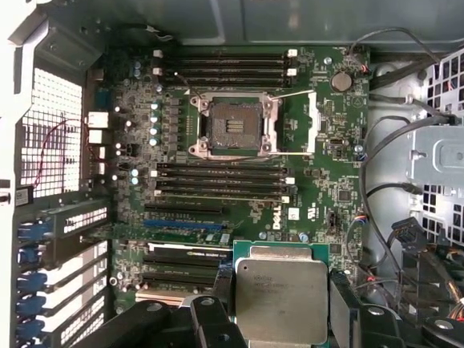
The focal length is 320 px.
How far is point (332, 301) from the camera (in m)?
0.14
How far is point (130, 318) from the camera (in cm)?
10.1
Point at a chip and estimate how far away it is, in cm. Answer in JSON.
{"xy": [343, 196], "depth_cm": 34.5}
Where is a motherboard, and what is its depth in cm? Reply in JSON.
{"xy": [238, 145], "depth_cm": 35.7}
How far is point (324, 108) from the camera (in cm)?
34.8
